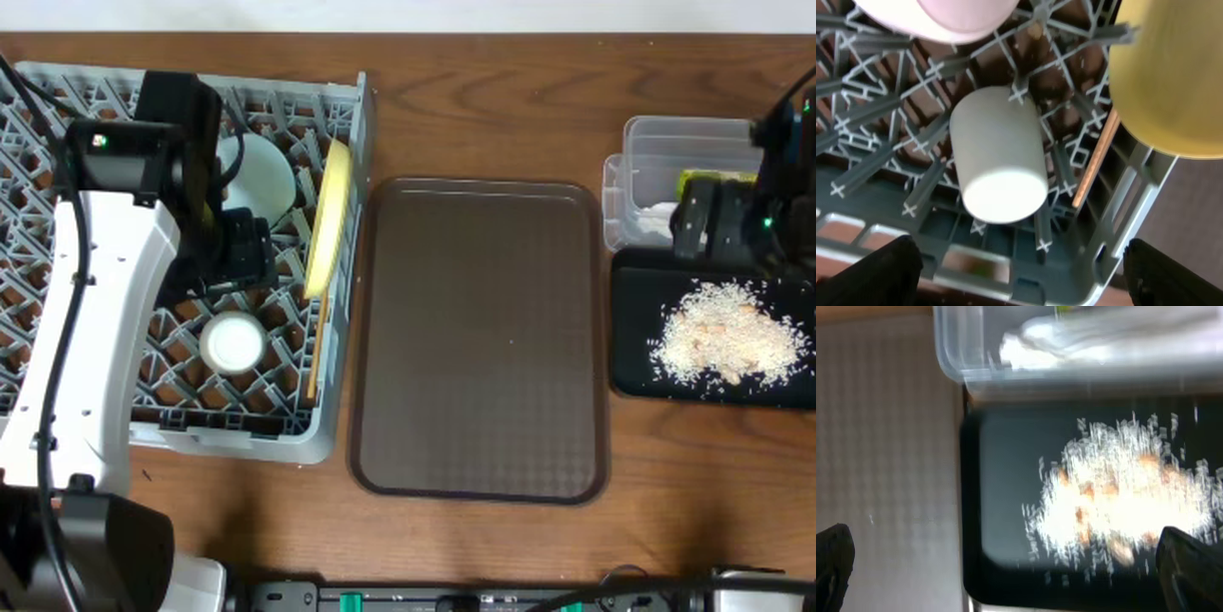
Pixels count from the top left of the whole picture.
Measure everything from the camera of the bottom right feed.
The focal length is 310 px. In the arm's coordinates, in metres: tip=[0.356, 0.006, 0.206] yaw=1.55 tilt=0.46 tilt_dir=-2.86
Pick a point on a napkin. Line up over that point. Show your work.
Napkin: pixel (1117, 332)
Where the gripper would land: (1033, 475)
Gap right in the image ≈ 0.075 m
Gap up in the image ≈ 0.133 m
Image right, in the arm's axes = (cos(yaw), sin(yaw)) = (cos(1.55), sin(1.55)) = (0.021, 1.000)
Image up, in the arm's axes = (-sin(yaw), cos(yaw)) = (-1.000, 0.021)
Move = gap right × image right + gap up × image up = 0.075 × (0.021, 1.000) + 0.133 × (-1.000, 0.021) = (-0.131, 0.078) m
Goal = tip + move = (0.356, 0.006) + (-0.131, 0.078) = (0.225, 0.084) m
Distance to move = √((-0.131)² + 0.078²) = 0.152 m
Lined up already (within 0.02 m)? 0.152 ≥ 0.02, so no
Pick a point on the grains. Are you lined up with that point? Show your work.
Grains: pixel (1128, 493)
Where the gripper would land: (1033, 475)
Gap right in the image ≈ 0.090 m
Gap up in the image ≈ -0.014 m
Image right, in the arm's axes = (cos(yaw), sin(yaw)) = (cos(1.55), sin(1.55)) = (0.021, 1.000)
Image up, in the arm's axes = (-sin(yaw), cos(yaw)) = (-1.000, 0.021)
Move = gap right × image right + gap up × image up = 0.090 × (0.021, 1.000) + (-0.014) × (-1.000, 0.021) = (0.016, 0.090) m
Goal = tip + move = (0.356, 0.006) + (0.016, 0.090) = (0.372, 0.096) m
Distance to move = √(0.016² + 0.090²) = 0.091 m
Lined up (within 0.02 m)? 0.091 ≥ 0.02, so no
